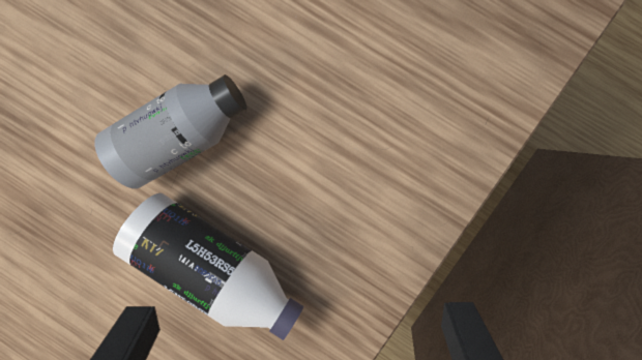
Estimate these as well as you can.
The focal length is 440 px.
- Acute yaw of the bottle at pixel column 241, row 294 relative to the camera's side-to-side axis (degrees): 31°
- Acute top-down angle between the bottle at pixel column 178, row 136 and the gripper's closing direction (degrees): 28°
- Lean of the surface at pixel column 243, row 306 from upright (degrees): 60°
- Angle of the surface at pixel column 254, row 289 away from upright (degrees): 43°
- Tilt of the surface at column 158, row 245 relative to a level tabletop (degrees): 15°
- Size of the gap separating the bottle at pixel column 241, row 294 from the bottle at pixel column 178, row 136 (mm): 11 mm
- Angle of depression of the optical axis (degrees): 80°
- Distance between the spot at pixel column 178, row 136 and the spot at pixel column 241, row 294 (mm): 123 mm
